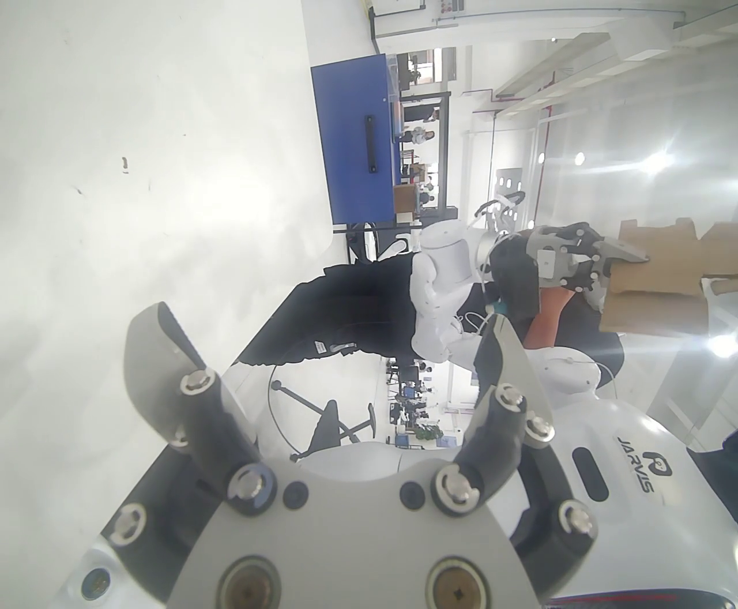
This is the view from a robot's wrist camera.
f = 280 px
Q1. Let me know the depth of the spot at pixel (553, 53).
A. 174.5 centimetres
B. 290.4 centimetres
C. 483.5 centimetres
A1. C

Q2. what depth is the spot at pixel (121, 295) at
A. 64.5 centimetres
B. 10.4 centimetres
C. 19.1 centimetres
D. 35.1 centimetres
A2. C

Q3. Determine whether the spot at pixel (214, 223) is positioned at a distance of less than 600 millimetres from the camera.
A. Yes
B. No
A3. A

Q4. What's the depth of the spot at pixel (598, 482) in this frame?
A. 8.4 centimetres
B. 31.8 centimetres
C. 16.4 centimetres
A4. B

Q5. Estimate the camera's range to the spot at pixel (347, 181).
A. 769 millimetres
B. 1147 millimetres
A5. A

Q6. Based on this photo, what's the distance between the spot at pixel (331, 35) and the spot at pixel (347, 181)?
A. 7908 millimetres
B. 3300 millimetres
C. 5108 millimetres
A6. B

